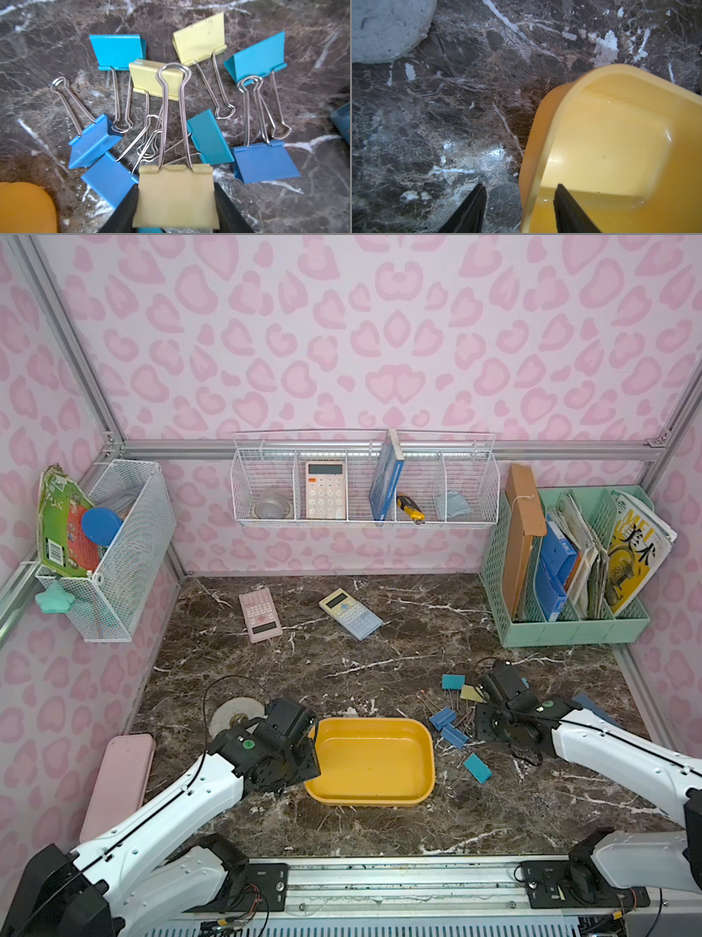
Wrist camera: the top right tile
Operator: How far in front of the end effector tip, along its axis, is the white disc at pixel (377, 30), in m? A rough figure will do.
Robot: around 0.05 metres
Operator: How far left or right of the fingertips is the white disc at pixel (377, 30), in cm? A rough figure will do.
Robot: 11 centimetres left
